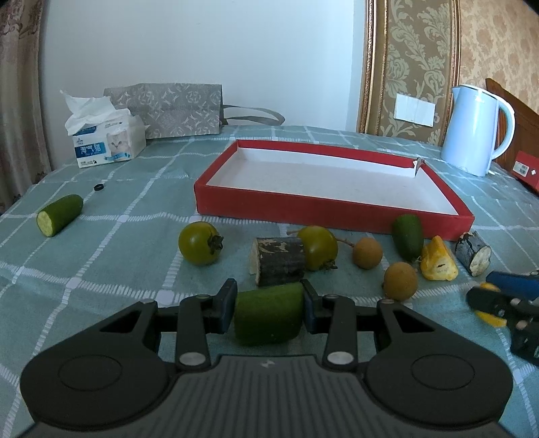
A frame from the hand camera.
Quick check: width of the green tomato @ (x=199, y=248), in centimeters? 3.4 cm or so.
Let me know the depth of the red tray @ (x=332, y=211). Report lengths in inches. It's roughly 9.2 in from the lens.
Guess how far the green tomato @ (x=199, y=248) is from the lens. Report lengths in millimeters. Close to 182 mm.
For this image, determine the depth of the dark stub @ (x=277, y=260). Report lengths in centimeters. Around 16.6 cm.
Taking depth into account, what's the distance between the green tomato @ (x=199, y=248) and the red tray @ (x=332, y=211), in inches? Roughly 4.9 in in a straight line.
